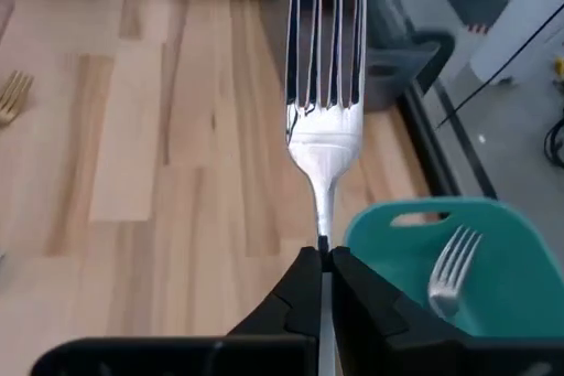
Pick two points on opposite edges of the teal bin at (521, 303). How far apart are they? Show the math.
Physical span: about 8.1 cm
Opposite edges: (461, 298), (514, 210)
Apparent span = sqrt((514 - 461)^2 + (298 - 210)^2) = 103 px
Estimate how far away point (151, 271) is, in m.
0.245
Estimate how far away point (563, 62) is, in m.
2.233
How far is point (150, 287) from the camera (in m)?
0.239
